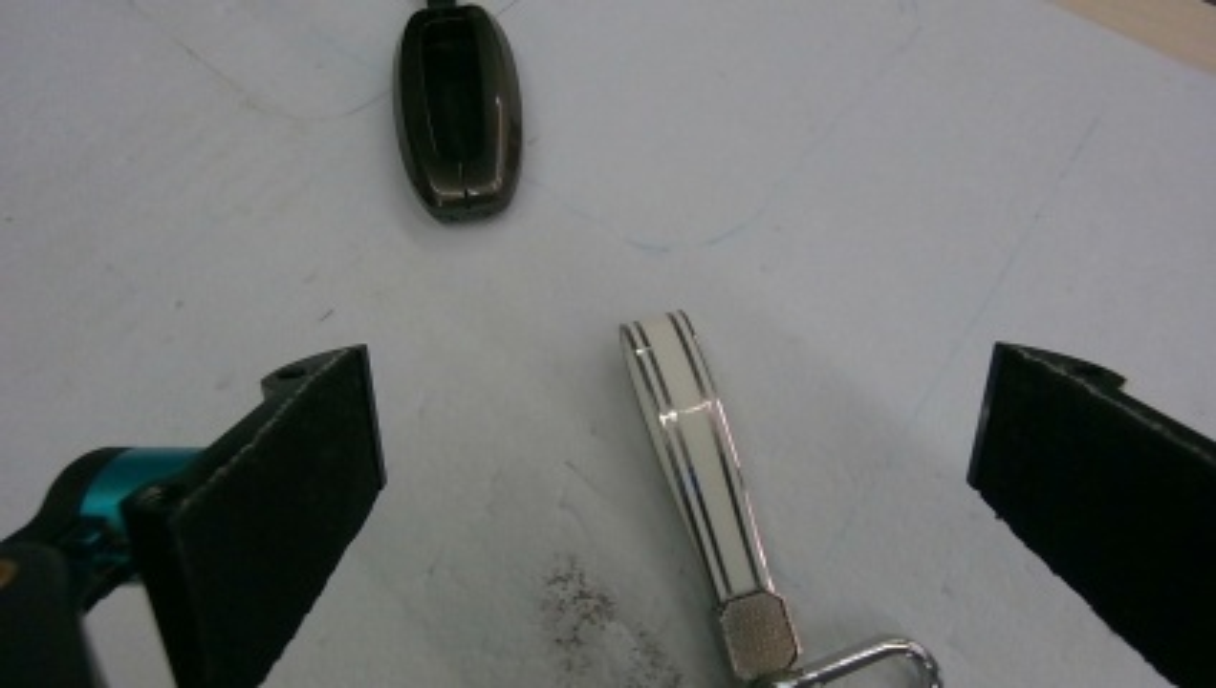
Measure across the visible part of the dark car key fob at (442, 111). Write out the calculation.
Real size: about 3.9 cm
Edges: (397, 111), (520, 111)
Size in the image = 520 - 397 = 123 px
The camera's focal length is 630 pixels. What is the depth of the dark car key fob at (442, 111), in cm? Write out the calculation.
Distance = focal length * real size / size in the image = 630 * 3.9 / 123 = 20.0 cm
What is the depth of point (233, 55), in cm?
22.6
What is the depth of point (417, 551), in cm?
15.2
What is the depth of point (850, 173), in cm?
21.1
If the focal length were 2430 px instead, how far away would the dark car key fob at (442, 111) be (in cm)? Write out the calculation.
Distance = focal length * real size / size in the image = 2430 * 3.9 / 123 = 77.0 cm
